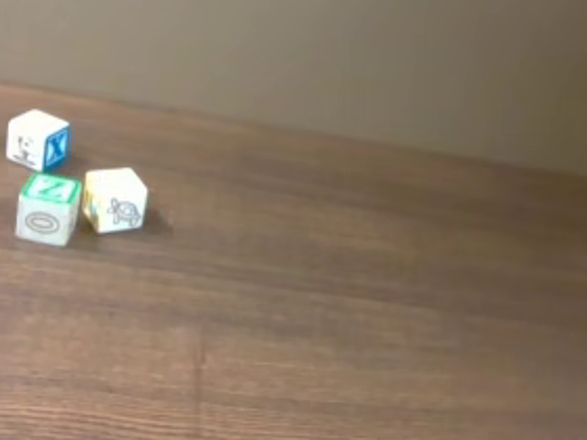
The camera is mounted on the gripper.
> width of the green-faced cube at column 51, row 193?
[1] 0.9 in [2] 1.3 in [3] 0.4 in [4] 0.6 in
[2] 1.3 in
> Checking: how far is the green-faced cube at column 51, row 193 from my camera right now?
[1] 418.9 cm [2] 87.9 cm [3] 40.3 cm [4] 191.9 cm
[3] 40.3 cm
